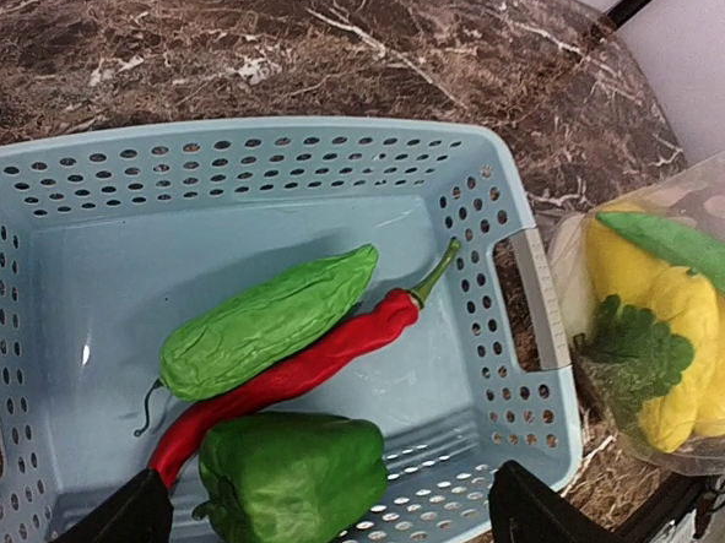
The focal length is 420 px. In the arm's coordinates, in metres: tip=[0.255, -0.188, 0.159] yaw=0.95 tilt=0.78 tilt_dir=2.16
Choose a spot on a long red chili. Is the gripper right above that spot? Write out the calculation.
Long red chili: pixel (366, 332)
Where the gripper would land: (270, 454)
Offset right in the image ≈ 0.065 m
Offset up in the image ≈ 0.061 m
Image right, in the arm's axes = (cos(yaw), sin(yaw)) = (cos(0.95), sin(0.95)) = (0.582, 0.813)
Image up, in the arm's axes = (-sin(yaw), cos(yaw)) = (-0.813, 0.582)
Move = offset right × image right + offset up × image up = 0.065 × (0.582, 0.813) + 0.061 × (-0.813, 0.582) = (-0.012, 0.088) m
New position = tip + move = (0.255, -0.188) + (-0.012, 0.088) = (0.243, -0.100) m
Distance to move = √((-0.012)² + 0.088²) = 0.089 m
Lined up (within 0.02 m)? 0.089 ≥ 0.02, so no
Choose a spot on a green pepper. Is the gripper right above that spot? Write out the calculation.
Green pepper: pixel (290, 479)
Where the gripper would land: (270, 454)
Offset right in the image ≈ 0.008 m
Offset up in the image ≈ -0.011 m
Image right, in the arm's axes = (cos(yaw), sin(yaw)) = (cos(0.95), sin(0.95)) = (0.582, 0.813)
Image up, in the arm's axes = (-sin(yaw), cos(yaw)) = (-0.813, 0.582)
Move = offset right × image right + offset up × image up = 0.008 × (0.582, 0.813) + (-0.011) × (-0.813, 0.582) = (0.014, 0.000) m
New position = tip + move = (0.255, -0.188) + (0.014, 0.000) = (0.269, -0.188) m
Distance to move = √(0.014² + 0.000²) = 0.014 m
Lined up (within 0.02 m)? 0.014 < 0.02, so yes
